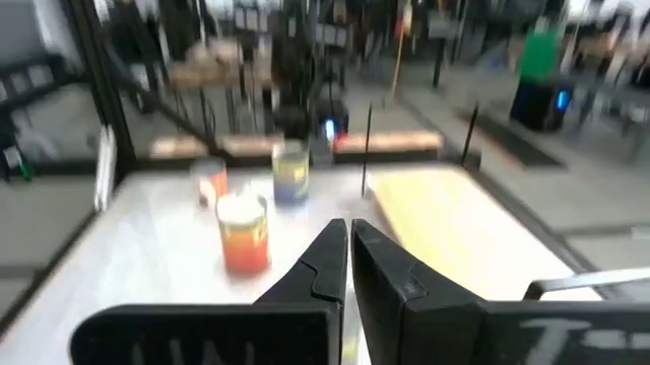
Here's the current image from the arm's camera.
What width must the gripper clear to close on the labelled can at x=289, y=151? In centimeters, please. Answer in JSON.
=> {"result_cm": 6.0}
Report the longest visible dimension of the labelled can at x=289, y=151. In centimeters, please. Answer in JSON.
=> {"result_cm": 11.0}
